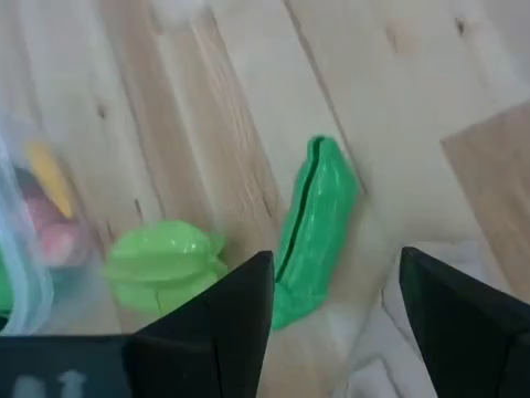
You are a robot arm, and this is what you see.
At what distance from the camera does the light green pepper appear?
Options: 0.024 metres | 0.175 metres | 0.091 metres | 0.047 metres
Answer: 0.175 metres
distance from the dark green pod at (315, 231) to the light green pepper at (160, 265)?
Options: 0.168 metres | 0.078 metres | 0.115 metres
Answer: 0.078 metres
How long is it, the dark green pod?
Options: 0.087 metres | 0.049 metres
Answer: 0.087 metres
